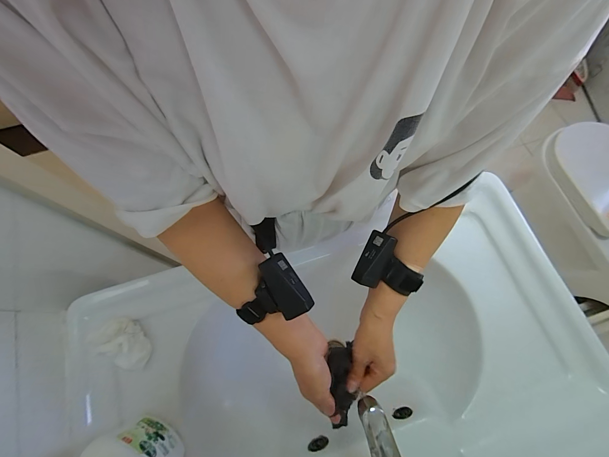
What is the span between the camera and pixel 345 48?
6.45 inches

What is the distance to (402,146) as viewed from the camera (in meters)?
0.214

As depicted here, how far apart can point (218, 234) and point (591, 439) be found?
567 millimetres

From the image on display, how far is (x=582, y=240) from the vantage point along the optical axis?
3.067 feet

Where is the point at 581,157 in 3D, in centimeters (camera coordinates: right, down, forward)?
(119.0, -30.3, 121.4)

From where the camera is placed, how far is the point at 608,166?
114.4 cm

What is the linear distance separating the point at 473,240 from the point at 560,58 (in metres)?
0.392

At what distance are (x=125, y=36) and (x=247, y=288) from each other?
23.4 centimetres

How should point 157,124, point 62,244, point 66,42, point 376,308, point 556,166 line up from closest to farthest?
point 66,42 < point 157,124 < point 376,308 < point 62,244 < point 556,166

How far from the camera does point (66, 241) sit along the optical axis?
49.9 cm

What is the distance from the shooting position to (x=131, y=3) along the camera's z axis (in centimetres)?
13.3

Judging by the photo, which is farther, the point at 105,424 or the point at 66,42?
the point at 105,424

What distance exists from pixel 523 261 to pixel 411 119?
45.7cm

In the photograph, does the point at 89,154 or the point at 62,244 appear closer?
the point at 89,154

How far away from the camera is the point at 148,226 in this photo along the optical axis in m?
0.259

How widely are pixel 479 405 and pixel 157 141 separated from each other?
1.818 feet

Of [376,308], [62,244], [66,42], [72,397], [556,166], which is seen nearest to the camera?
[66,42]

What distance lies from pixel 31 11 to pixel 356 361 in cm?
42.3

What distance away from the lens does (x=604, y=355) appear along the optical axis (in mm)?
428

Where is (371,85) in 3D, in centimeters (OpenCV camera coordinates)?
(4.5, -9.5, 18.8)

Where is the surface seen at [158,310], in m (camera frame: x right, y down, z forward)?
(-0.245, 0.137, 0.476)

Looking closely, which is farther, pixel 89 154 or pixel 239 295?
pixel 239 295

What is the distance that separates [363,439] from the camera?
428 mm
